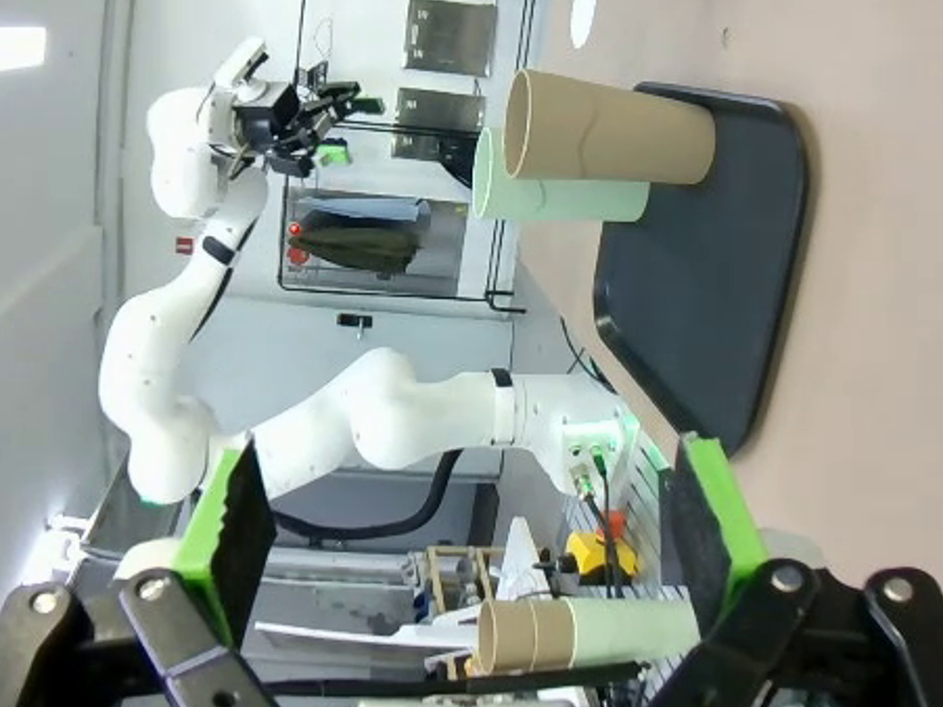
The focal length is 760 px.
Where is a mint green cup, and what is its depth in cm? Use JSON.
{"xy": [502, 197], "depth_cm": 67.6}
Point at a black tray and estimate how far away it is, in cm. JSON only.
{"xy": [693, 281], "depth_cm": 60.0}
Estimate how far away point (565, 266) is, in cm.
95.4
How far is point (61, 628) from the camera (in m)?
0.087
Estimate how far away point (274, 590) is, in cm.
353.9
